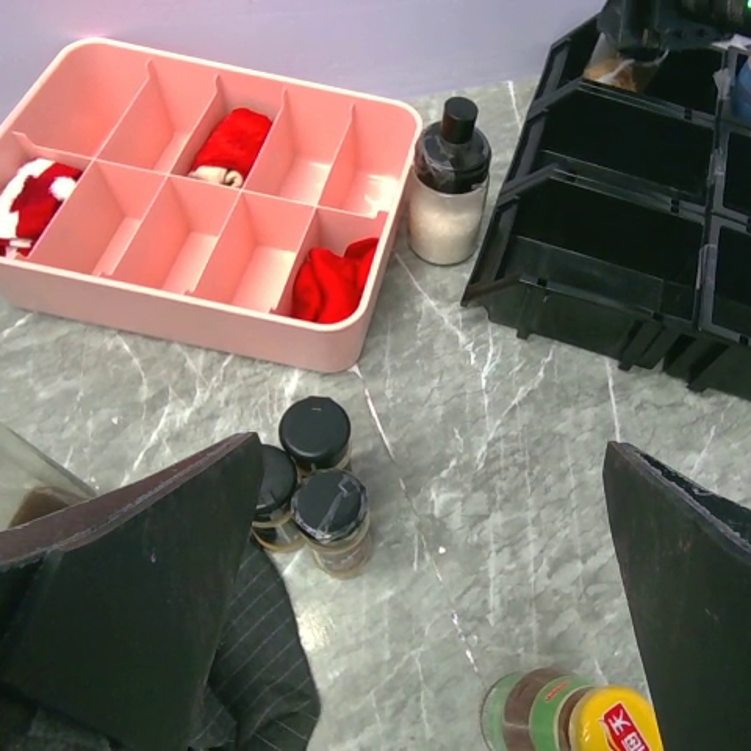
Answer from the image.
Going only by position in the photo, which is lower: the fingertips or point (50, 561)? Point (50, 561)
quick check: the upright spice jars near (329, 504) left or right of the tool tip Left
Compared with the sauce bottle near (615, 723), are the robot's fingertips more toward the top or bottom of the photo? Top
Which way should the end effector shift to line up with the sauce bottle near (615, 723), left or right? Right
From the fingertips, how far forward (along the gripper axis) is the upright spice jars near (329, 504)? 76 mm
